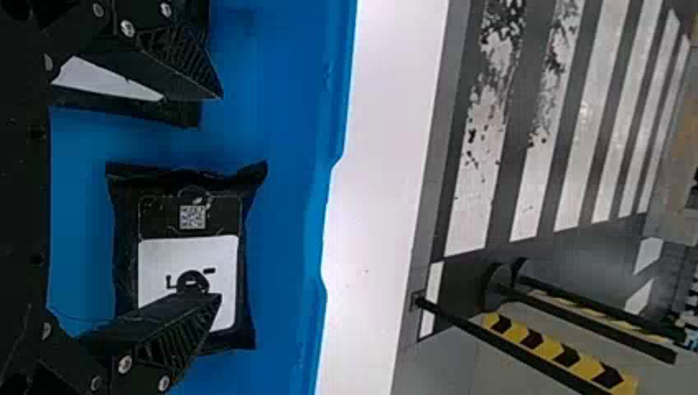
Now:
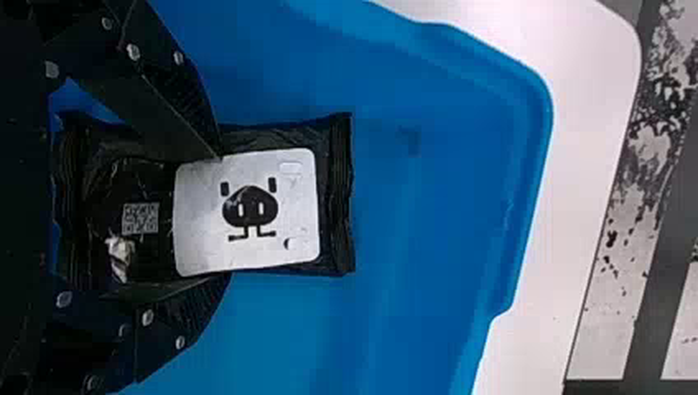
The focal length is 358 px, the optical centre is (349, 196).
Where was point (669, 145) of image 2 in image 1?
[511, 49]
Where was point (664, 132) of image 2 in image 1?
[507, 37]
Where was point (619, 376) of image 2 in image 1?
[481, 245]
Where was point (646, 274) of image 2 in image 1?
[498, 161]
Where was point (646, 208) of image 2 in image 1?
[496, 106]
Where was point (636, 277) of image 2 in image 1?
[491, 165]
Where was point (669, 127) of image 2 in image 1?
[510, 32]
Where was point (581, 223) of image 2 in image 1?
[416, 98]
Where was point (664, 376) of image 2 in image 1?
[511, 239]
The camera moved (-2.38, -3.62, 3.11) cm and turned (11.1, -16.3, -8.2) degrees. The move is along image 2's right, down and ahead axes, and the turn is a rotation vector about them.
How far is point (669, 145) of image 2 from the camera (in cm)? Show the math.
Same point in image 1: (511, 49)
Lens distortion: small
Corrected for the turn = (511, 49) rotated by (-11.1, 16.3, 8.2) degrees = (660, 140)
Shift in x = 660 - 669 = -9 px, too small to triangulate
Estimated depth ≈ 160.3 cm
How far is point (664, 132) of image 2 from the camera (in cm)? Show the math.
Same point in image 1: (507, 37)
Lens distortion: small
Corrected for the turn = (507, 37) rotated by (-11.1, 16.3, 8.2) degrees = (655, 127)
Shift in x = 655 - 664 = -9 px, too small to triangulate
Estimated depth ≈ 157.8 cm
